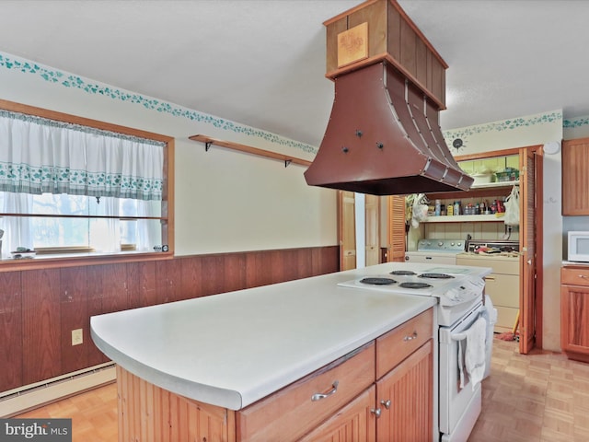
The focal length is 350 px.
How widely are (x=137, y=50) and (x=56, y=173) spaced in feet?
3.34

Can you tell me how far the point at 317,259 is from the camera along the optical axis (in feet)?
14.7

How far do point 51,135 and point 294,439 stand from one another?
252 cm

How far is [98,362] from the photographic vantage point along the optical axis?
8.50ft

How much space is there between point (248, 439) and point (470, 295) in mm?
1485

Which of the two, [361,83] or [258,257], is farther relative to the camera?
[258,257]

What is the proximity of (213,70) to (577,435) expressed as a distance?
124 inches

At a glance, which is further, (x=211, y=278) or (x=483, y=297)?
(x=211, y=278)

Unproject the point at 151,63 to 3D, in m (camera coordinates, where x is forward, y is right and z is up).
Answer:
(2.31, -0.95, 1.04)

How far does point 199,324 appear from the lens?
120 centimetres

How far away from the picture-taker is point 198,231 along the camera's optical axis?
3182 millimetres

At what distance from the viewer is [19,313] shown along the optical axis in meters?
2.22

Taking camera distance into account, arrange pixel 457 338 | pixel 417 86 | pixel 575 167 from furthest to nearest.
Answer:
1. pixel 575 167
2. pixel 417 86
3. pixel 457 338

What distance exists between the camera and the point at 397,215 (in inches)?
170

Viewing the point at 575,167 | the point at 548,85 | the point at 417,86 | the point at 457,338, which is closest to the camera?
the point at 457,338

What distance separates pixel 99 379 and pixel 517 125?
4.34m

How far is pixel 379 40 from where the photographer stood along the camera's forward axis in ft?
5.55

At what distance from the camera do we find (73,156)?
2.47 metres

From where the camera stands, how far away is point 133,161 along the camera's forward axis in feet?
9.20

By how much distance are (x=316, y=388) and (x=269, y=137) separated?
11.0 ft

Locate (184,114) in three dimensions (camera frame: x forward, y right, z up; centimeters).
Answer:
(312, -99, 95)

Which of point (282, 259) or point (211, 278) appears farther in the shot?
point (282, 259)

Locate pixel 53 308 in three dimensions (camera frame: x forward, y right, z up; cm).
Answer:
(236, -163, -59)
